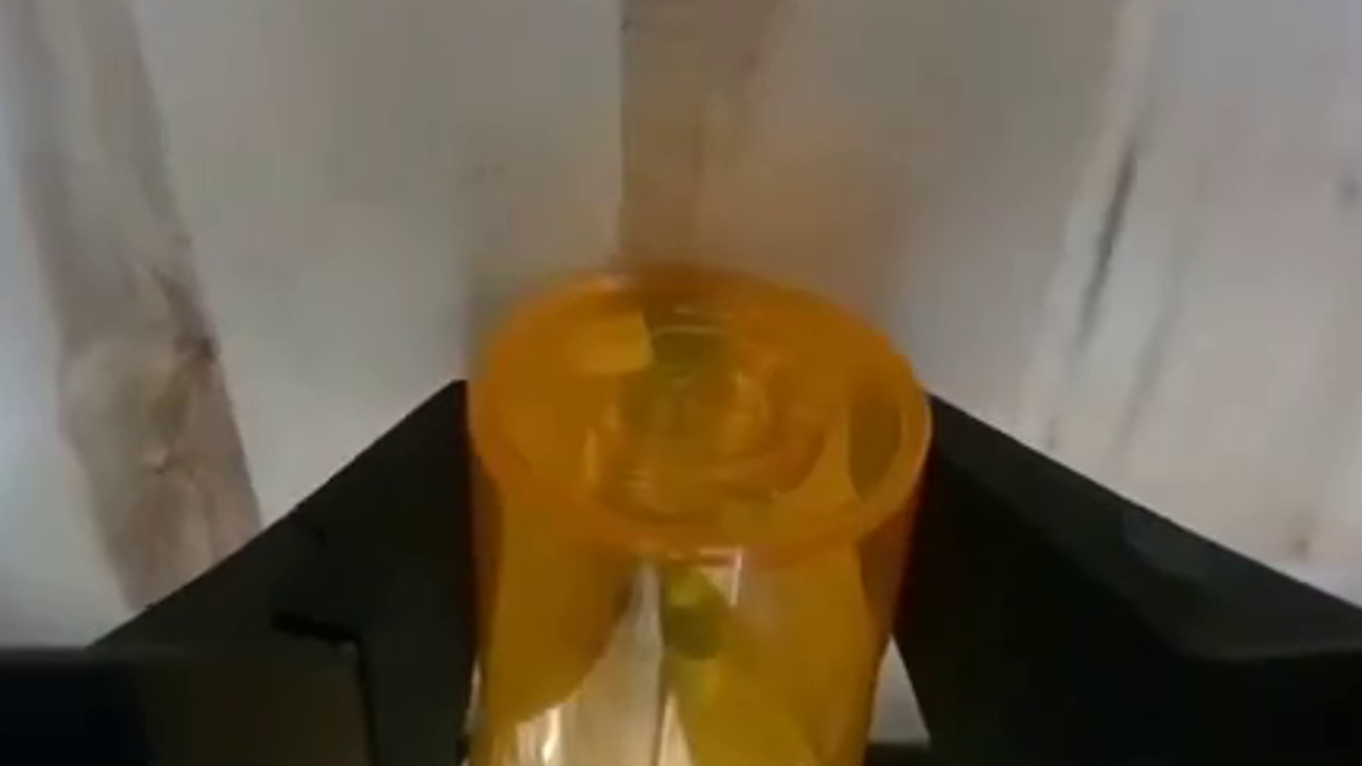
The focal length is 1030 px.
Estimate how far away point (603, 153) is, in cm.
9.6
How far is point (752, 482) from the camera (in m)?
0.085
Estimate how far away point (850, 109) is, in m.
0.093
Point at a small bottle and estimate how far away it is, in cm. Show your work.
Location: (695, 413)
Edges: (476, 552), (904, 552)
Apparent size = 904 - 476 = 428 px
Physical size ≈ 3.5 cm
Depth = focal length × physical size / apparent size = 1030 × 3.5 / 428 = 8.4 cm
